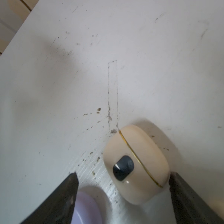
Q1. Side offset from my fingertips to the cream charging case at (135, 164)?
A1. right 1.0 cm

